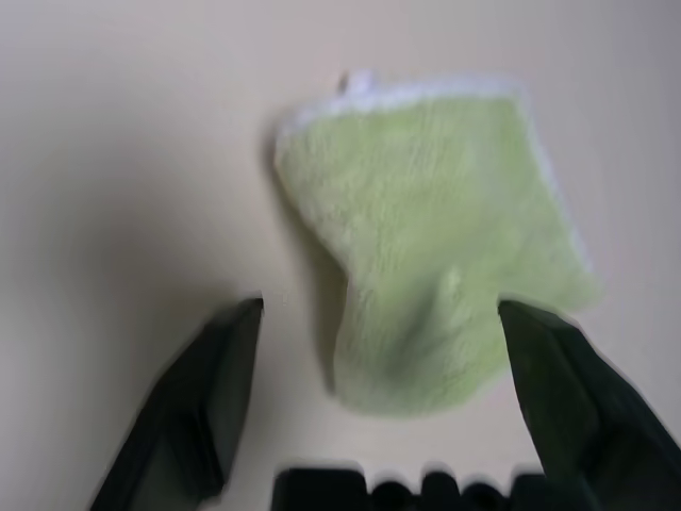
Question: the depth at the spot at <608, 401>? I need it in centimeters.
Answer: 7.6 centimeters

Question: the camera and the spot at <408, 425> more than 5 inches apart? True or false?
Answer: true

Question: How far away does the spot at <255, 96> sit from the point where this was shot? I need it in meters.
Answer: 0.183 meters

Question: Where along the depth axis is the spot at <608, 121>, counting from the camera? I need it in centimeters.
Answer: 46.1 centimeters

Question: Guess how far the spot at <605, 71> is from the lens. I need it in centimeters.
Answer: 47.0 centimeters

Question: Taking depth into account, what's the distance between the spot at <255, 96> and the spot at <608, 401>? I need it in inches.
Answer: 6.6 inches

